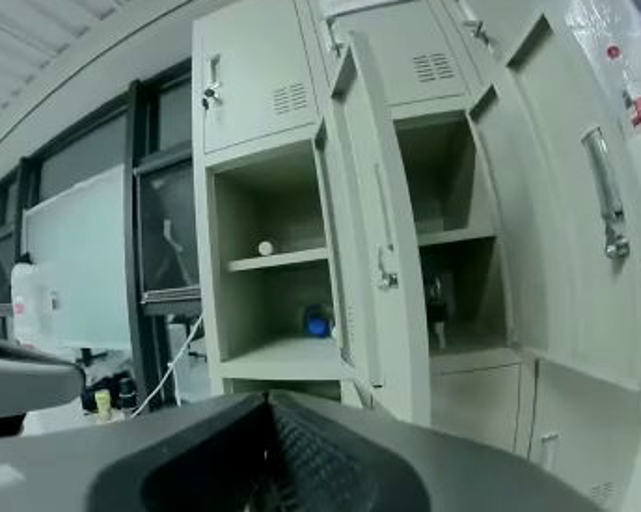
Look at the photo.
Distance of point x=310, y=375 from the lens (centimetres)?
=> Somewhere near 48.6 cm.
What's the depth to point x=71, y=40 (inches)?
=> 45.5 in.
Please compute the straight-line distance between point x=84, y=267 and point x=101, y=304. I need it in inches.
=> I'd say 12.9 in.
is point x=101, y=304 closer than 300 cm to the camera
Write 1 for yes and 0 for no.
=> 1
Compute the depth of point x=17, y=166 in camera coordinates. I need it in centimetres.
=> Estimated at 175.4 cm.
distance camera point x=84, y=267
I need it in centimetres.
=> Looks like 155.3 cm.
